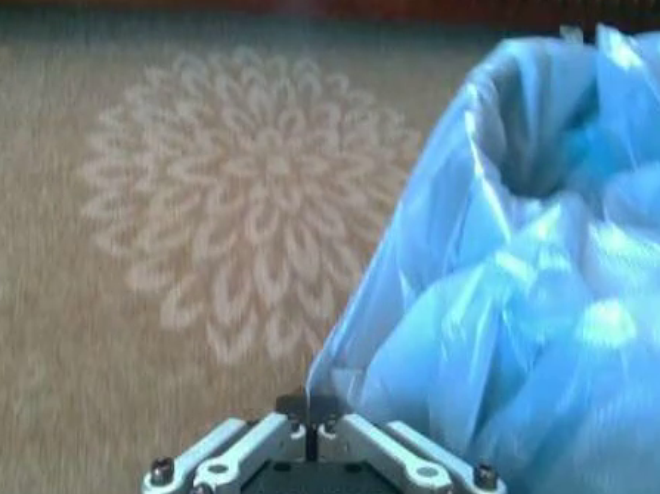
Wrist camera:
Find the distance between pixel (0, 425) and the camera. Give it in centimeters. 33 cm
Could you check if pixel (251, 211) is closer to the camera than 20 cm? No
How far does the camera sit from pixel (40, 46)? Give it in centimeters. 61 cm
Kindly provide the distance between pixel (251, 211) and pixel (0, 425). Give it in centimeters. 28 cm
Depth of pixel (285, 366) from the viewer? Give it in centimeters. 42 cm
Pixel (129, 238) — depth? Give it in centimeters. 46 cm
